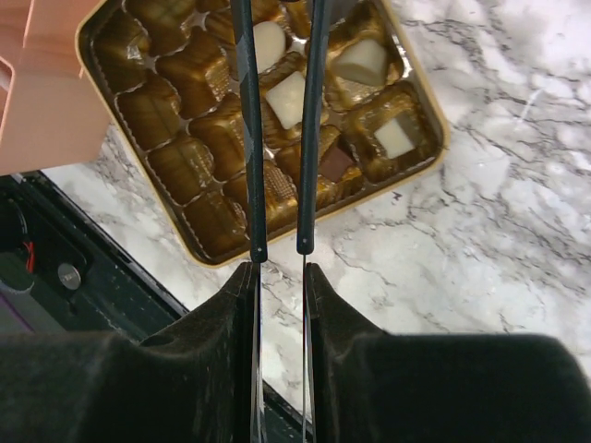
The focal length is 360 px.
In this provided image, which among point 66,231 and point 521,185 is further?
point 66,231

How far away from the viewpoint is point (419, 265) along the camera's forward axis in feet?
0.857

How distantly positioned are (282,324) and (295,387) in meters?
0.065

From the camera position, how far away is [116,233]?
34.7 centimetres

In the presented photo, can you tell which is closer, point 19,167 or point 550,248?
point 550,248

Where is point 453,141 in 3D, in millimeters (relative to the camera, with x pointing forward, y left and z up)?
(231, -100, 53)

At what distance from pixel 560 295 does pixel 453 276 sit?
0.220 ft

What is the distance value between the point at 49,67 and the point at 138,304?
0.224 metres

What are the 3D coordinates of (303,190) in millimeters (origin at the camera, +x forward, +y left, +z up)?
(113, -2, 10)

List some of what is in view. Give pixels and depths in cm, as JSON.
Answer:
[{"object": "tray", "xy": [441, 138], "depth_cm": 18.2}]

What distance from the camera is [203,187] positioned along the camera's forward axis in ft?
0.891

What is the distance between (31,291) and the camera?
40.9 centimetres

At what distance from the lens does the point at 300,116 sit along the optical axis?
0.756 ft

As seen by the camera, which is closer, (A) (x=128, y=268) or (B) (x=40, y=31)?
(B) (x=40, y=31)

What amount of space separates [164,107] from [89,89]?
0.193 ft

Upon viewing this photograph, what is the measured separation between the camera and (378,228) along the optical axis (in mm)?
263

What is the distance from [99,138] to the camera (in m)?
0.313

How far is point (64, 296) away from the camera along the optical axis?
0.392 meters
